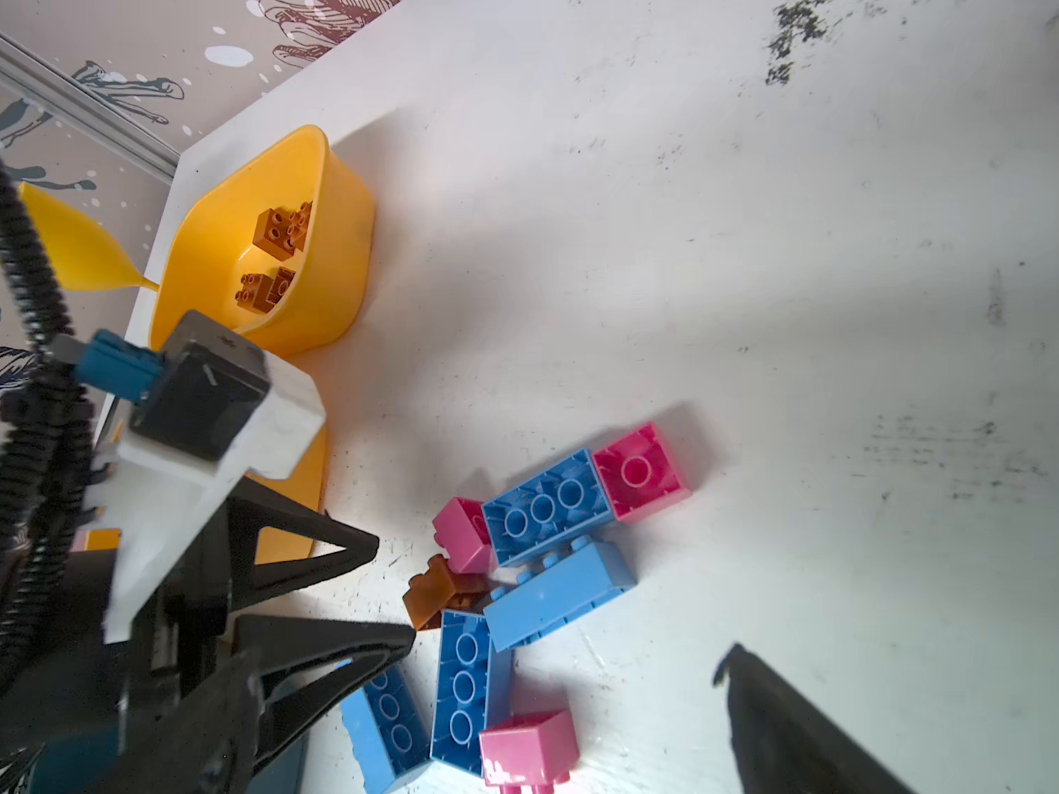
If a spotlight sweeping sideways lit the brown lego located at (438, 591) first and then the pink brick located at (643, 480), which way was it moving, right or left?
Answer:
Right.
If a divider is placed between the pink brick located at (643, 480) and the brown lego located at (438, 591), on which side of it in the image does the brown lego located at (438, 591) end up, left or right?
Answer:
Left.
